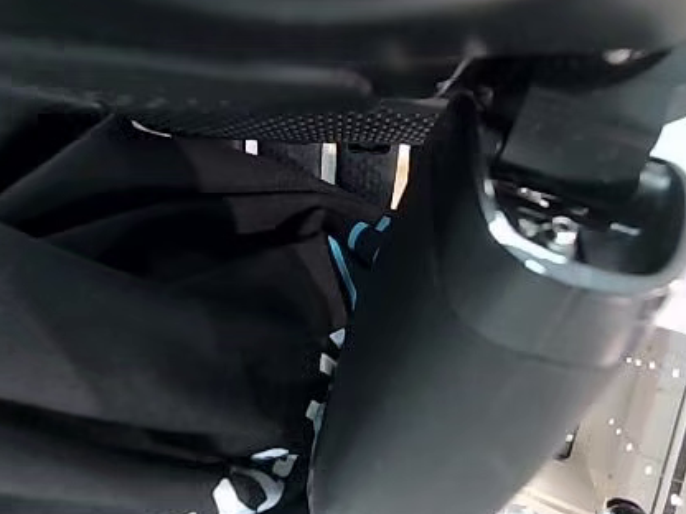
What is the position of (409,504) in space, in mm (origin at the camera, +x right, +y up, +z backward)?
(11, -42, -87)

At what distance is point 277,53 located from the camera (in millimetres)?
59

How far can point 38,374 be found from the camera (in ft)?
0.330

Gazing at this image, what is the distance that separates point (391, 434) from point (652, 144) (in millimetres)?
56

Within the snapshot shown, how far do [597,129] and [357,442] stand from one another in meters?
0.061

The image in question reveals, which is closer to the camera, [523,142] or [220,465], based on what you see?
[523,142]

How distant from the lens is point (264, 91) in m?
0.070

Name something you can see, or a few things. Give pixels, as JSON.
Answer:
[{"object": "black cloth", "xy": [33, 320]}]

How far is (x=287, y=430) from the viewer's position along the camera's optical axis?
0.110 metres

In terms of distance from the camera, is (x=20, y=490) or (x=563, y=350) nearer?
(x=563, y=350)

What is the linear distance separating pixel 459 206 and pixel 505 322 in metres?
0.016

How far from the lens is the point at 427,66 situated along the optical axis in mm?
63

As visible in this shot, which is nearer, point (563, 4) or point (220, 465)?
point (563, 4)

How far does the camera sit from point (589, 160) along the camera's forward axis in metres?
0.063

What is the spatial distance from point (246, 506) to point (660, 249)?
0.097m

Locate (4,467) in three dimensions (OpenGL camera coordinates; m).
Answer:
(-0.068, -0.042, -0.103)

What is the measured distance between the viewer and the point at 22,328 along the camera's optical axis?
0.328 ft

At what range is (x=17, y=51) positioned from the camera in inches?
2.36
